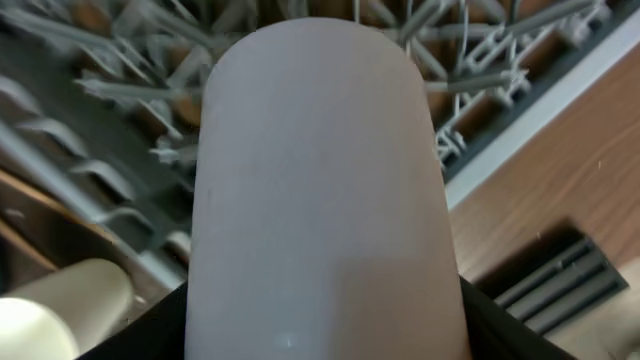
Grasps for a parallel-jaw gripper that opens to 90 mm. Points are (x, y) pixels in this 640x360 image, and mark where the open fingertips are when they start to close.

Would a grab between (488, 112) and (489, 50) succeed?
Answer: Yes

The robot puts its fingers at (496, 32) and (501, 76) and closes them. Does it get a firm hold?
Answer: No

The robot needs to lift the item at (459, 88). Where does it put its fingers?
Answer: [[485, 103], [487, 60]]

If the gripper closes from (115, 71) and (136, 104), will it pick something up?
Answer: Yes

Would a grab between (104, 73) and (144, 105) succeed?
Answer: Yes

